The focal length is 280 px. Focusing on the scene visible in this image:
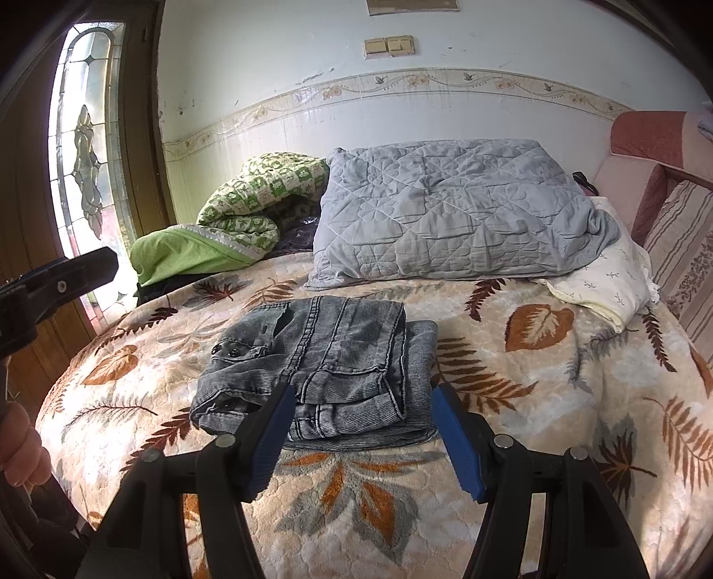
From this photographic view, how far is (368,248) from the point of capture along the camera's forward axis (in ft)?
1.659

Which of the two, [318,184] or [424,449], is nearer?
[424,449]

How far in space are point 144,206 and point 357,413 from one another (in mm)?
1251

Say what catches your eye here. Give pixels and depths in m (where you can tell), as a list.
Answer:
- green patterned quilt (250, 209): 0.643 m
- leaf-patterned blanket (535, 401): 0.240 m
- cream pillow (611, 285)
- grey denim pants (325, 365): 0.264 m
- grey quilted pillow (455, 214): 0.457 m

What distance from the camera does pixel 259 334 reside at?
1.038ft

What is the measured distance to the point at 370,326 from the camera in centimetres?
32.3

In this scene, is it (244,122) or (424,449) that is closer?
(424,449)

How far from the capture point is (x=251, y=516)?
16.9 cm

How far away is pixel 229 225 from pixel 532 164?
2.474 ft

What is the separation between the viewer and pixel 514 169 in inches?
18.40

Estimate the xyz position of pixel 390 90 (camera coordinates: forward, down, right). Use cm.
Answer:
(69.1, -75.7, 9.6)

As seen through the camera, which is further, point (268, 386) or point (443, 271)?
point (443, 271)

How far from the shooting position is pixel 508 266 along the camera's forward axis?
45.7cm

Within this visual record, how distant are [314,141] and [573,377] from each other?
1011 millimetres

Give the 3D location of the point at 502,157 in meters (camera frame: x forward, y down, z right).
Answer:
(0.487, -0.355, 0.319)

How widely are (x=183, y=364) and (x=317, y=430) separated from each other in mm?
251

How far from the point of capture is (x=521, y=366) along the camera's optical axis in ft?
0.971

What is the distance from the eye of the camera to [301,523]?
0.547 ft
